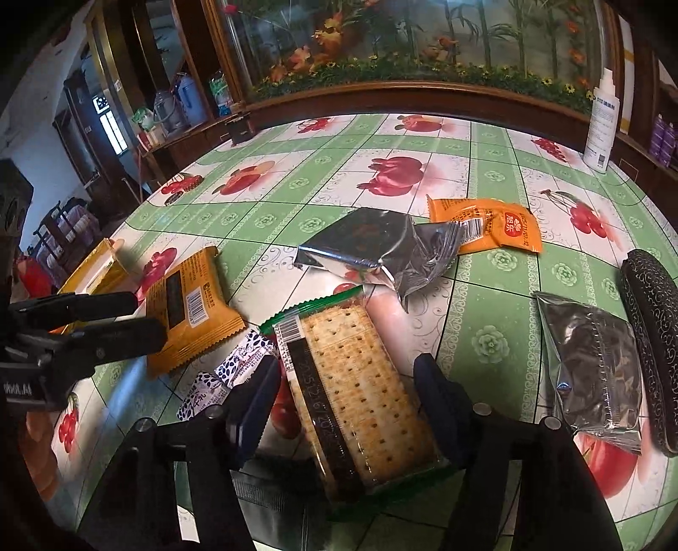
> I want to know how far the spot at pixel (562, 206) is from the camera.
About 178 millimetres from the camera.
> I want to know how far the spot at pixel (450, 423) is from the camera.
About 71 millimetres from the camera.
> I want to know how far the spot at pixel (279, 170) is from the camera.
About 302 millimetres from the camera.
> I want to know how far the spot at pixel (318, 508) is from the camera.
About 83 millimetres from the camera.
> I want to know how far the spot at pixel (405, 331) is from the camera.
About 138 millimetres from the camera.
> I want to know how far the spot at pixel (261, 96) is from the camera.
About 1030 millimetres from the camera.
